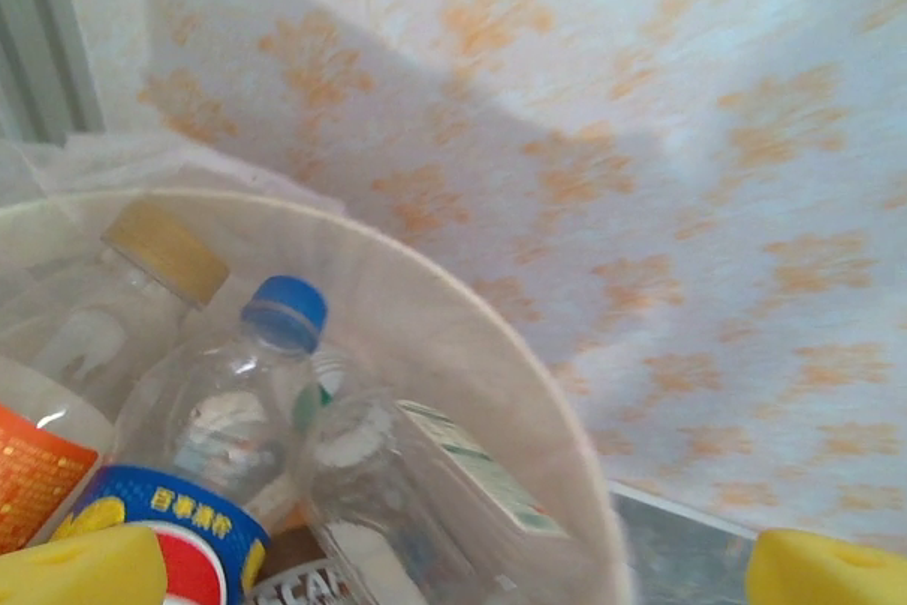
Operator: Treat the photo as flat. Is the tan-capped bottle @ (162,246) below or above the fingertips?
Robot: Above
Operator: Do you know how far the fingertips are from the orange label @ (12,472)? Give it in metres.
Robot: About 0.150 m
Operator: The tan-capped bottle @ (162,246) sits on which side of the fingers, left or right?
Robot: Left
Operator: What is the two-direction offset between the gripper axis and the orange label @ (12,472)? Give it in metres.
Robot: 0.130 m to the left, 0.038 m down
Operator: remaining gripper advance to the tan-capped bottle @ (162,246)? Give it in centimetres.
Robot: About 13.7 cm
